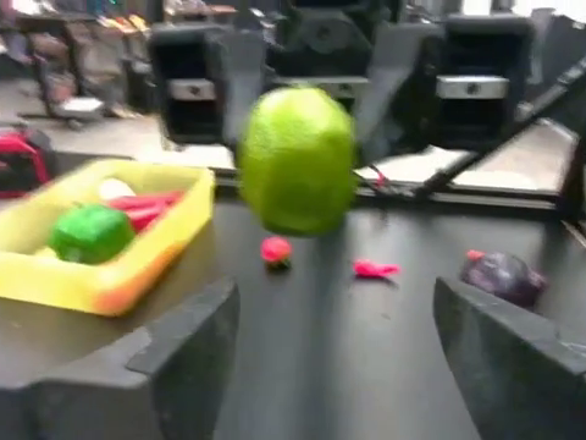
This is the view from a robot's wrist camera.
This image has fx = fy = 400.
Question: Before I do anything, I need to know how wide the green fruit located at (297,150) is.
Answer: 3.9 centimetres

